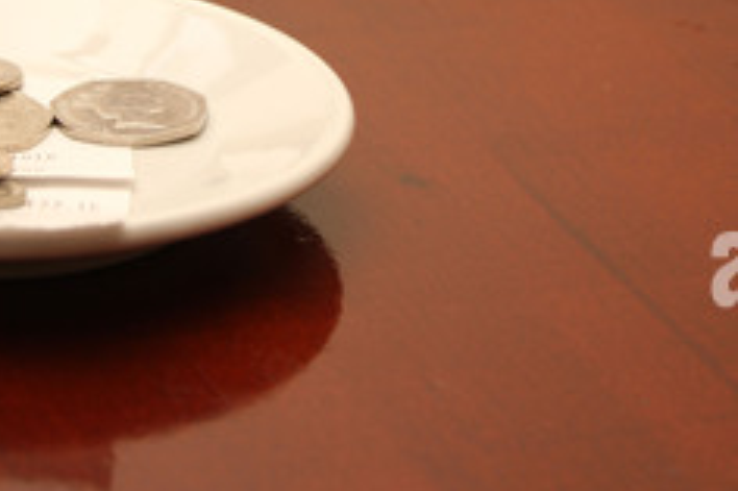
Question: How far does the coin at <132, 114> lie from the point of view of this shot in centimeters? Leave out the unit.
Answer: 62.5

Question: please estimate depth for the surface at <501, 45>
Give it in centimeters. Leave out the unit.
Answer: 72.9

Question: What's the range from the camera to the surface at <408, 279> in centimeters? Leave out the unit.
Answer: 61.4

Question: What's the depth to the surface at <186, 392> in centimeters? Leave out the unit.
Answer: 57.1

Question: Measure how far the surface at <501, 45> and the coin at <132, 114> are from each other. Give it in centimeters. Leave out the unit.
Answer: 12.6

Question: Let me know the depth of the surface at <508, 107>. Give it in centimeters. Leave out the unit.
Answer: 69.2

Question: The surface at <508, 107> is how far from the surface at <408, 279> in centimeters? Leave out the unit.
Answer: 8.5

